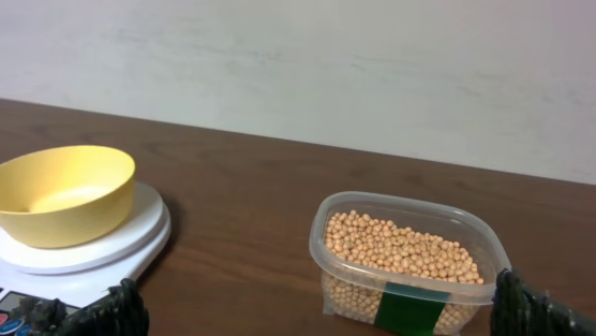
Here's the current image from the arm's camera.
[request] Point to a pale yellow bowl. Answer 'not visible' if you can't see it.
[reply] (57, 193)
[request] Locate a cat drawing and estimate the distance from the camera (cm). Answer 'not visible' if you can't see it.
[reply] not visible
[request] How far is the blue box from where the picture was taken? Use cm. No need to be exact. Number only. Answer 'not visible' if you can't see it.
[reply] not visible
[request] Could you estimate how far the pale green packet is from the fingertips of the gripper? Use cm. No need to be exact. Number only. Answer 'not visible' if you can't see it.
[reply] not visible
